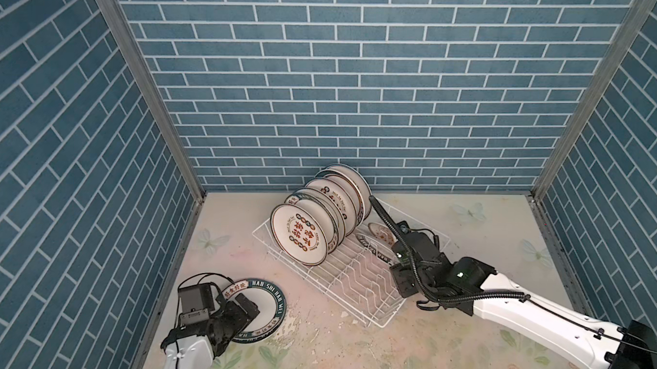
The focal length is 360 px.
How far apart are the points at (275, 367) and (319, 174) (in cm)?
53.7
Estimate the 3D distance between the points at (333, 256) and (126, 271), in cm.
52.7
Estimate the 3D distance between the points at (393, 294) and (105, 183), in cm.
73.8
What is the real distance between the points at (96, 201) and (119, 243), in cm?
12.2
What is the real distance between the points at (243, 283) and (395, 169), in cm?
60.5
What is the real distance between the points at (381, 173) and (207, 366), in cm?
81.9
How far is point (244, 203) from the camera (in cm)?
123.2
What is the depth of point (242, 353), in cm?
88.3
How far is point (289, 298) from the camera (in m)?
0.975
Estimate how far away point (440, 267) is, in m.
0.602
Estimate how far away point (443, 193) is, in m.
1.288
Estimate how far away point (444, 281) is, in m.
0.564
